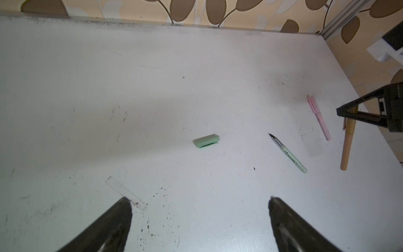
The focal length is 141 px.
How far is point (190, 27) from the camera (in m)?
0.441
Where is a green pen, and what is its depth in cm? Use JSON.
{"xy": [289, 153], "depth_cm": 36.0}
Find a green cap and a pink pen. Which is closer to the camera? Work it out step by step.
Green cap: pixel (206, 141), depth ≈ 31.7 cm
Pink pen: pixel (319, 118), depth ≈ 42.6 cm
Compare the depths: 31.7 < 42.6
Closer to the camera: green cap
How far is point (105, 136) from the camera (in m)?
0.281
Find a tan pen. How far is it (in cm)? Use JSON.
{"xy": [347, 146], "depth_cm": 29.6}
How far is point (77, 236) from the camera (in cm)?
6.2
